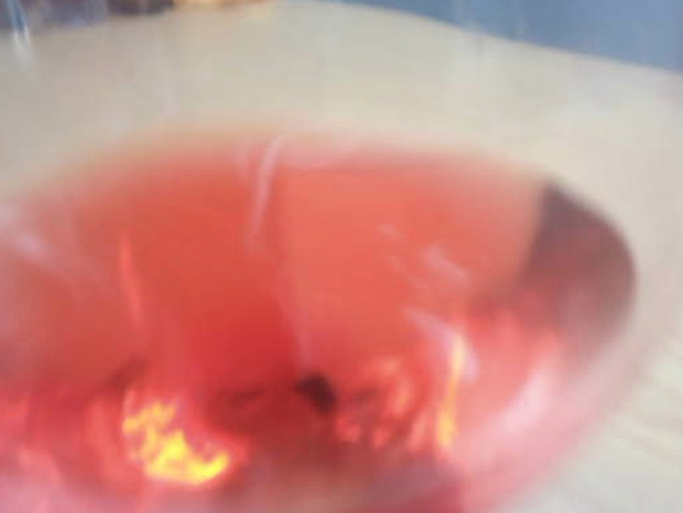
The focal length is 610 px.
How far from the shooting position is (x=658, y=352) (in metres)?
0.250

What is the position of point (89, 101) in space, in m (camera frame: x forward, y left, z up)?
(0.540, 0.220, 0.135)

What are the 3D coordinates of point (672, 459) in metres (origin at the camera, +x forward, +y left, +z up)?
(0.203, -0.111, -0.068)

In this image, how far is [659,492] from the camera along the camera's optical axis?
19.3cm

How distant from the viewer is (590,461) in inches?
8.01

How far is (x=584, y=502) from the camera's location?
0.190 meters

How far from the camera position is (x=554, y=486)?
0.195 meters

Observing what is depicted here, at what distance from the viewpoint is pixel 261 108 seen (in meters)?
0.522

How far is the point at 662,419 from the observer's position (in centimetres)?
21.9

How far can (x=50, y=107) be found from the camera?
0.526 m

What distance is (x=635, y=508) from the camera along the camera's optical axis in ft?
0.617
